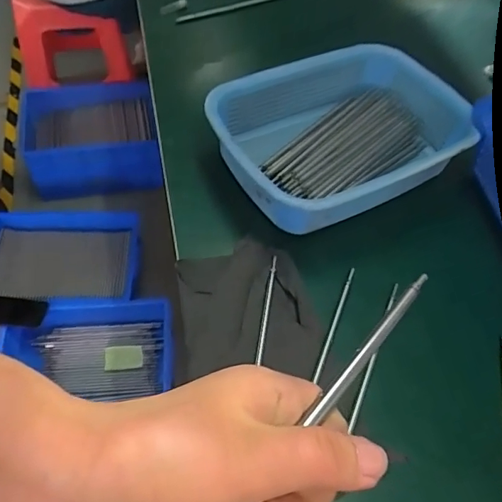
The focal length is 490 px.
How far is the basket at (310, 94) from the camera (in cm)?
67.8
